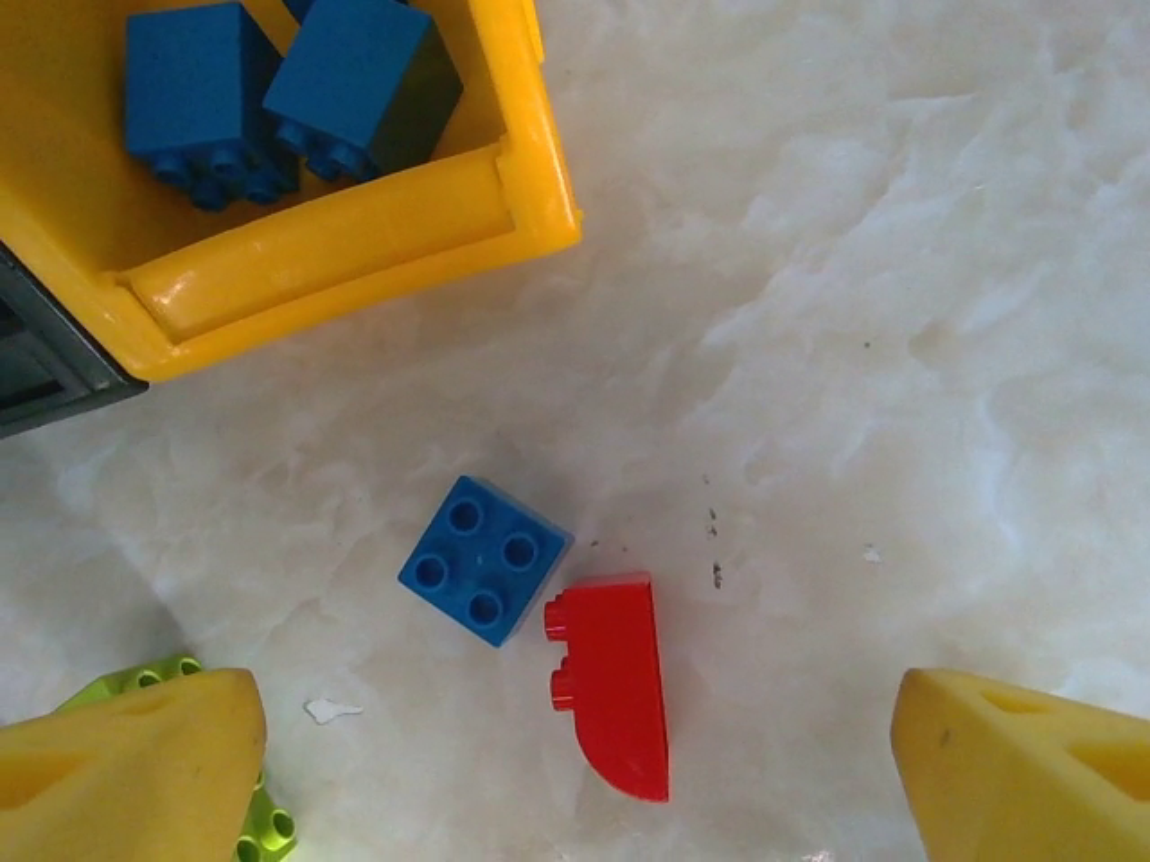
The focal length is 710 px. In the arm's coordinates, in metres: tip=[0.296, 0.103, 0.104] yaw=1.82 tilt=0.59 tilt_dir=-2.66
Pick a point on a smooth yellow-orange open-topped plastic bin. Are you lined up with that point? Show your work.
Smooth yellow-orange open-topped plastic bin: pixel (176, 286)
Spot straight below the gripper: (621, 631)
Offset right in the picture ≈ -0.102 m
Offset up in the picture ≈ 0.080 m
Picture right, in the arm's axes = (cos(yaw), sin(yaw)) = (cos(1.82), sin(1.82)) = (-0.247, 0.969)
Picture up, in the arm's axes = (-sin(yaw), cos(yaw)) = (-0.969, -0.247)
Move = offset right * picture right + offset up * picture up = -0.102 * (-0.247, 0.969) + 0.080 * (-0.969, -0.247) = (-0.052, -0.119) m
Target = tip + move = (0.296, 0.103) + (-0.052, -0.119) = (0.244, -0.016) m
Distance to move = sqrt((-0.052)^2 + (-0.119)^2) = 0.130 m
Lined up (within 0.02 m)? 0.130 >= 0.02, so no
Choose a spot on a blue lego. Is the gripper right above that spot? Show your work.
Blue lego: pixel (486, 555)
Spot straight below the gripper: (621, 631)
Offset right in the picture ≈ -0.034 m
Offset up in the picture ≈ 0.016 m
Picture right, in the arm's axes = (cos(yaw), sin(yaw)) = (cos(1.82), sin(1.82)) = (-0.247, 0.969)
Picture up, in the arm's axes = (-sin(yaw), cos(yaw)) = (-0.969, -0.247)
Move = offset right * picture right + offset up * picture up = -0.034 * (-0.247, 0.969) + 0.016 * (-0.969, -0.247) = (-0.007, -0.037) m
Target = tip + move = (0.296, 0.103) + (-0.007, -0.037) = (0.289, 0.066) m
Distance to move = sqrt((-0.007)^2 + (-0.037)^2) = 0.038 m
Lined up (within 0.02 m)? 0.038 >= 0.02, so no
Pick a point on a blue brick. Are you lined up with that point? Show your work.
Blue brick: pixel (365, 90)
Spot straight below the gripper: (621, 631)
Offset right in the picture ≈ -0.062 m
Offset up in the picture ≈ 0.131 m
Picture right, in the arm's axes = (cos(yaw), sin(yaw)) = (cos(1.82), sin(1.82)) = (-0.247, 0.969)
Picture up, in the arm's axes = (-sin(yaw), cos(yaw)) = (-0.969, -0.247)
Move = offset right * picture right + offset up * picture up = -0.062 * (-0.247, 0.969) + 0.131 * (-0.969, -0.247) = (-0.112, -0.092) m
Target = tip + move = (0.296, 0.103) + (-0.112, -0.092) = (0.184, 0.011) m
Distance to move = sqrt((-0.112)^2 + (-0.092)^2) = 0.145 m
Lined up (within 0.02 m)? 0.145 >= 0.02, so no
